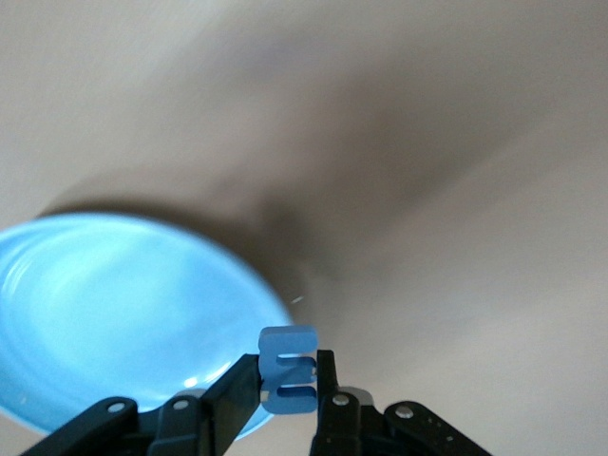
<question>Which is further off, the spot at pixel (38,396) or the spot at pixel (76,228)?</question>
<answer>The spot at pixel (38,396).</answer>
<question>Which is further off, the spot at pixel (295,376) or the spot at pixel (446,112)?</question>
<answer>The spot at pixel (446,112).</answer>
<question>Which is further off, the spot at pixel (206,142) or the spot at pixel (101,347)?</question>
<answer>The spot at pixel (101,347).</answer>
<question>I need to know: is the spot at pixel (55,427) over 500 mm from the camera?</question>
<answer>No.</answer>
